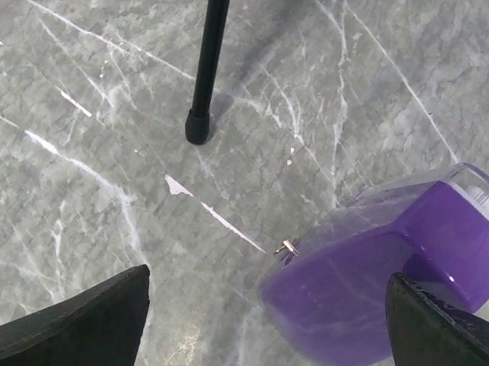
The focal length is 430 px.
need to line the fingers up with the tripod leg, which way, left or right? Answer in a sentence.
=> Relative to my fingers, the tripod leg is on my left.
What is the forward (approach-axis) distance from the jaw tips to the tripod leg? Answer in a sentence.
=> The remaining forward travel before the fingers are even with the tripod leg is 18.3 cm.
